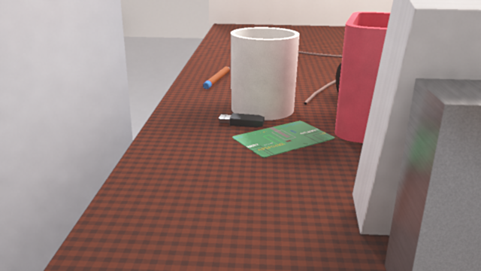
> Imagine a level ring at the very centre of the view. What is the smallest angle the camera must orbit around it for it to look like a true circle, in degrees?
67°
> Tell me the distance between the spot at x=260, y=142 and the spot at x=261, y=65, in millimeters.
84 mm
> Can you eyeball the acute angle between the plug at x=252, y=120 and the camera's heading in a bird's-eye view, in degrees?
80°
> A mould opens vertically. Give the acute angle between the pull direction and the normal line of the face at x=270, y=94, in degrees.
89°
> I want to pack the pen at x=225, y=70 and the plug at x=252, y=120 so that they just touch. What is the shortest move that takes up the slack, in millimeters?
111 mm
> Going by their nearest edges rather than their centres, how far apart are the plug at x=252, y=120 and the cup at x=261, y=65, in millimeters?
6 mm
